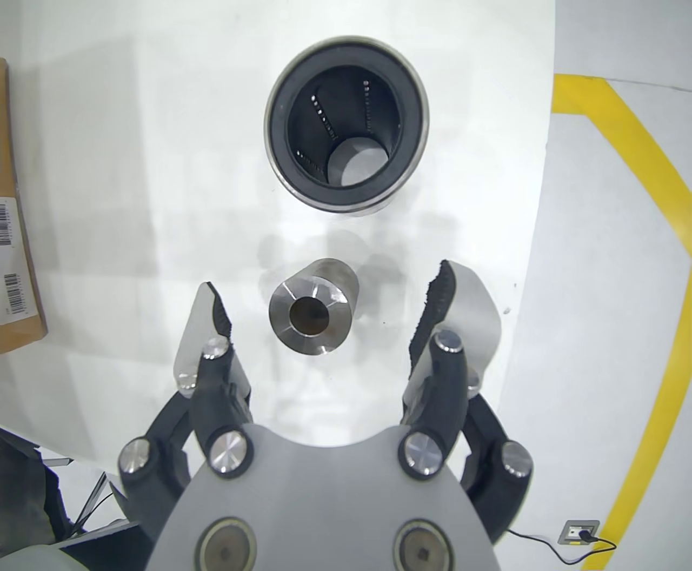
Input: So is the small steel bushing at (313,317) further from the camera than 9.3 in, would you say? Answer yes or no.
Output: no
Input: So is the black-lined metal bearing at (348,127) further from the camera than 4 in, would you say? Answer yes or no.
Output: yes
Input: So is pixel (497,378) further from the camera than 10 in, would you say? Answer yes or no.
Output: no
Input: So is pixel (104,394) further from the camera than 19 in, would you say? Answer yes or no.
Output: no
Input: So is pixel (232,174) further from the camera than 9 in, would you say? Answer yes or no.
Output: no
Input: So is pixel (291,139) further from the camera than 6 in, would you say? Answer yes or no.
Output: no
